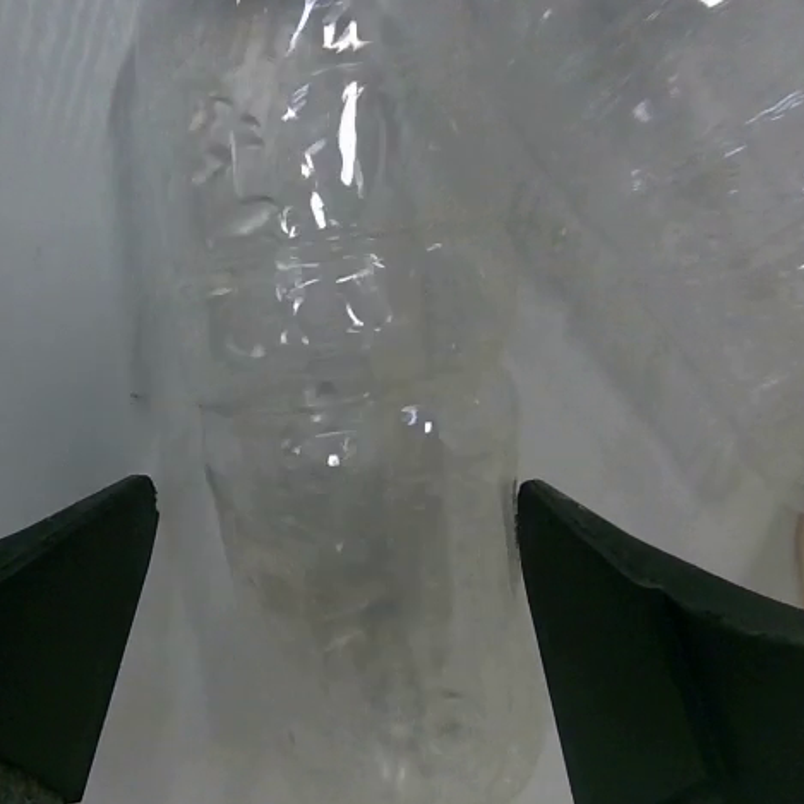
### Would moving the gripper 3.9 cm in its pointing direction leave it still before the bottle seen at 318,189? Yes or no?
yes

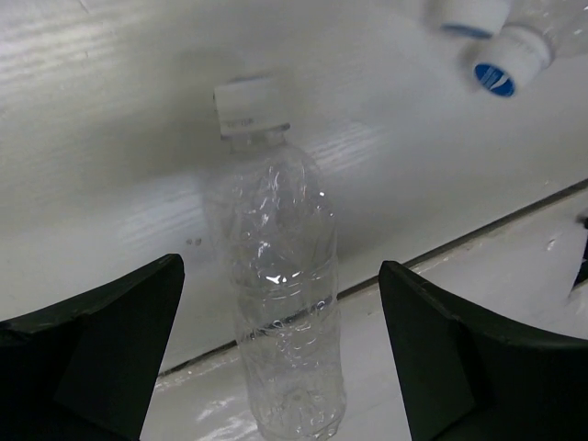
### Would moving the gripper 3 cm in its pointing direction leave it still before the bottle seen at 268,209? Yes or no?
yes

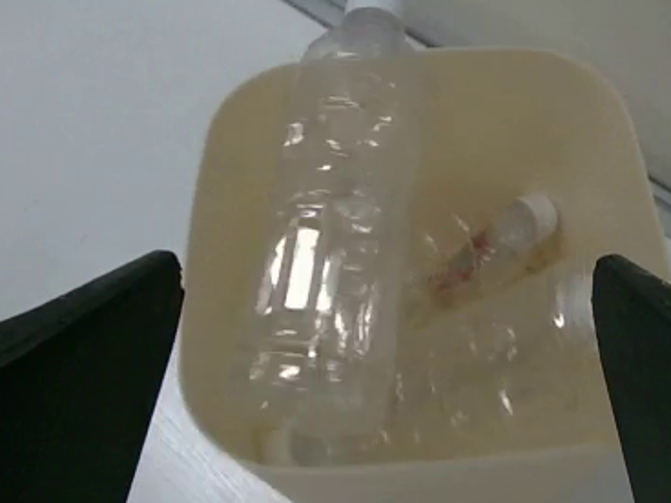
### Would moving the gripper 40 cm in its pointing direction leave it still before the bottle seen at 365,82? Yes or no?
no

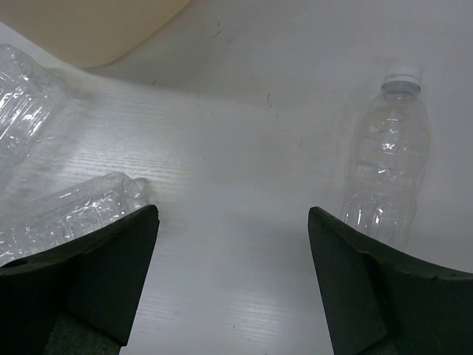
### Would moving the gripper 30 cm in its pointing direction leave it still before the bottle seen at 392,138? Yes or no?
no

